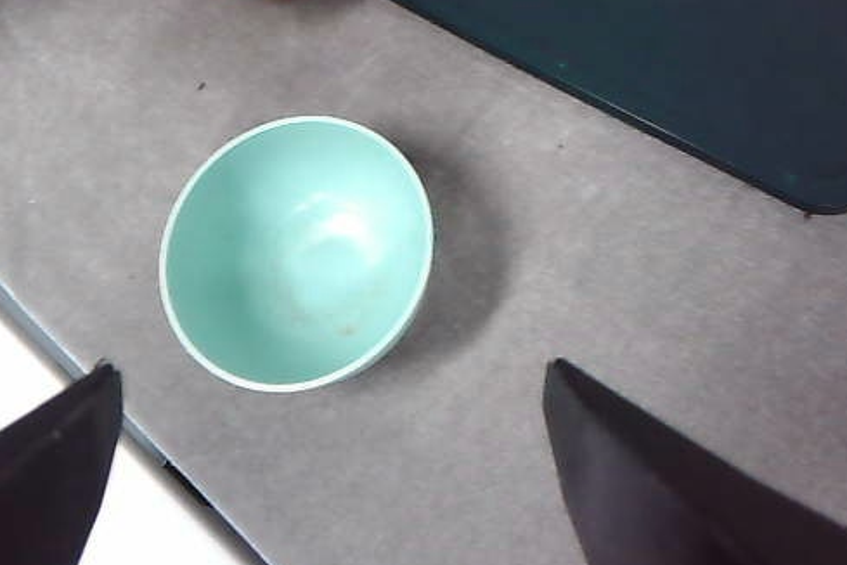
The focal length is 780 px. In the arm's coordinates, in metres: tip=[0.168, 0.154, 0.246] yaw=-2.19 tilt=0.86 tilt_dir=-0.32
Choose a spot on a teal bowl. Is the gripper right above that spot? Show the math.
Teal bowl: at (297, 245)
Spot straight below the gripper: (511, 501)
Error right in the picture ~ -0.091 m
Error up in the picture ~ 0.118 m
Picture right, in the arm's axes = (cos(yaw), sin(yaw)) = (cos(-2.19), sin(-2.19)) = (-0.580, -0.814)
Picture up, in the arm's axes = (-sin(yaw), cos(yaw)) = (0.814, -0.580)
Move = error right * picture right + error up * picture up = -0.091 * (-0.580, -0.814) + 0.118 * (0.814, -0.580) = (0.149, 0.006) m
Target = tip + move = (0.168, 0.154) + (0.149, 0.006) = (0.317, 0.160) m
Distance to move = sqrt(0.149**2 + 0.006**2) = 0.149 m
Lined up (within 0.02 m)? 0.149 >= 0.02, so no
